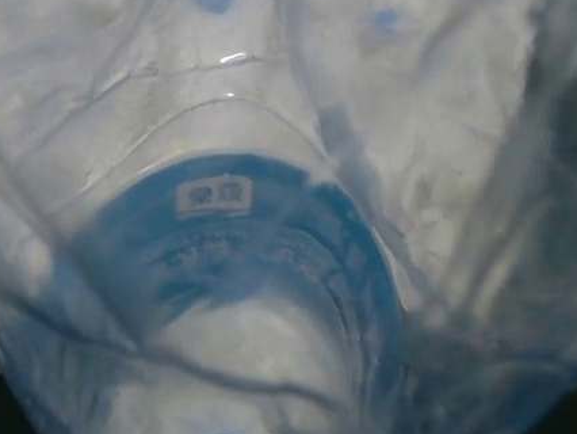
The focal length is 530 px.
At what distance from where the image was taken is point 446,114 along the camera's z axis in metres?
0.29

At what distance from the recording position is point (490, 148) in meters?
0.30

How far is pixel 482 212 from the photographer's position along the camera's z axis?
289 millimetres

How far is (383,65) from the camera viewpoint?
292 mm

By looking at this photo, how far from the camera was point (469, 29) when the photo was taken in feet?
0.99

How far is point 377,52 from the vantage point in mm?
292

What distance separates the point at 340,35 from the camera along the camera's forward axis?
11.33 inches

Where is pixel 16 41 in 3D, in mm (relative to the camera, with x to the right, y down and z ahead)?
(-140, -90, 260)

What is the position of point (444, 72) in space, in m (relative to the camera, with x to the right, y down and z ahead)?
(0.086, -0.079, 0.296)

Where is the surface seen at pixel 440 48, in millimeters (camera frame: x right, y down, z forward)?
(84, -93, 298)

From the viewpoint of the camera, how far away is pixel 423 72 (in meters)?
0.29

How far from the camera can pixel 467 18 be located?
30.2cm

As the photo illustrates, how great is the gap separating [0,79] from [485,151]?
0.26 meters
